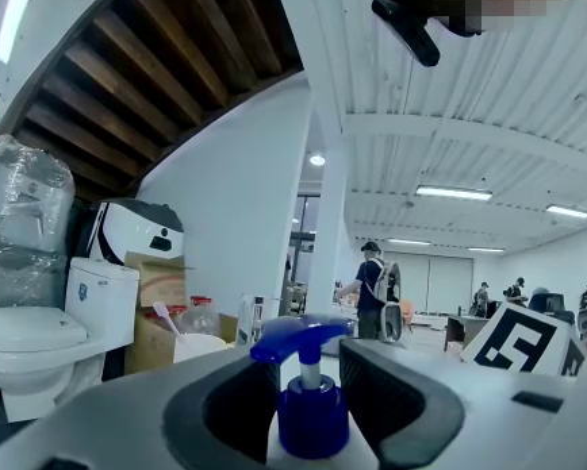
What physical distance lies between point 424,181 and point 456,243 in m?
2.131

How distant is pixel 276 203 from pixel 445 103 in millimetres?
1960

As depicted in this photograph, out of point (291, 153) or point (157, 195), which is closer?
point (291, 153)

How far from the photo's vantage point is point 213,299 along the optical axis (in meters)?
1.277

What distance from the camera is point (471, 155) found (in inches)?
80.74

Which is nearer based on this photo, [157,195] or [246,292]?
[246,292]

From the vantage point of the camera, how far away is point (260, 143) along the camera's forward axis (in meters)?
1.528

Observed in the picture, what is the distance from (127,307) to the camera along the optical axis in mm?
717

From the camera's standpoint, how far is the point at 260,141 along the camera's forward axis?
1.539 meters

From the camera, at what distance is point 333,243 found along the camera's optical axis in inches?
79.71

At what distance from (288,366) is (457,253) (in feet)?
18.535

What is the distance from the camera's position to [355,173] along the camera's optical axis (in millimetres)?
3187

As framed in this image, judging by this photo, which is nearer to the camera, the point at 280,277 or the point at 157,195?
the point at 280,277

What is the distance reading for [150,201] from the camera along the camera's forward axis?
5.737 feet

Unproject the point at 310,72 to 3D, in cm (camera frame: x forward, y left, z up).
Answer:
(138.3, -11.4, 129.6)

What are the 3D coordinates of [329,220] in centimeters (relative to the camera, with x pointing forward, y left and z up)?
(210.2, -37.2, 15.0)

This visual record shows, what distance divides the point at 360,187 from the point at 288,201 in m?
2.666
